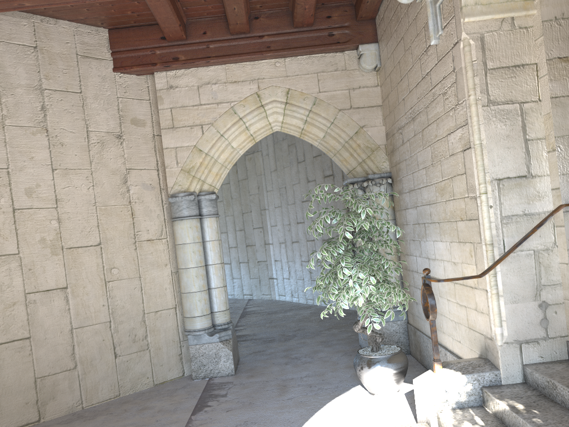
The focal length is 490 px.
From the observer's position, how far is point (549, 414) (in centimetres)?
227

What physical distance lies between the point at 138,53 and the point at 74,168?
123cm

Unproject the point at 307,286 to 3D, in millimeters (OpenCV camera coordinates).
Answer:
(401, 863, 8564)

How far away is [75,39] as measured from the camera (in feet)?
14.2

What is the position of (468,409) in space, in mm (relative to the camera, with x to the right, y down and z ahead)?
(1006, 944, 2688)

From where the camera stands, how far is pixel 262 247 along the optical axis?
980cm

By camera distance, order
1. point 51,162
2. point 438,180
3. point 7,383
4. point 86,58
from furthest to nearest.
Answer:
point 86,58
point 51,162
point 7,383
point 438,180

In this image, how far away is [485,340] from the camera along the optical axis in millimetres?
2874

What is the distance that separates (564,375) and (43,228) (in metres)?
3.81

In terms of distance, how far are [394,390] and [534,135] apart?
6.50ft

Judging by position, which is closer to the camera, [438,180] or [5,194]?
[438,180]

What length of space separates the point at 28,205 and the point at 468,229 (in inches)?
131

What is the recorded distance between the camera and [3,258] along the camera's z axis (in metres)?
3.83

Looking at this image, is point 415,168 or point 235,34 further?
point 235,34

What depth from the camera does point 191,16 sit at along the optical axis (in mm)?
4475

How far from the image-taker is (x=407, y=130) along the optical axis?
157 inches

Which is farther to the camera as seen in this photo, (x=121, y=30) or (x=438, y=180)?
(x=121, y=30)

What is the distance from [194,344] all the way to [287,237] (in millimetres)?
4585

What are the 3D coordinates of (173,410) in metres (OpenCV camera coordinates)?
(-0.87, 1.36, 3.85)

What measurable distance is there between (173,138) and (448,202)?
268 cm

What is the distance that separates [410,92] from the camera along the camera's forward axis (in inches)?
148

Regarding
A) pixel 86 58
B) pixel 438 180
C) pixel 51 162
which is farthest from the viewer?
pixel 86 58

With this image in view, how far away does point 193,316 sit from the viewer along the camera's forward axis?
4.63 metres
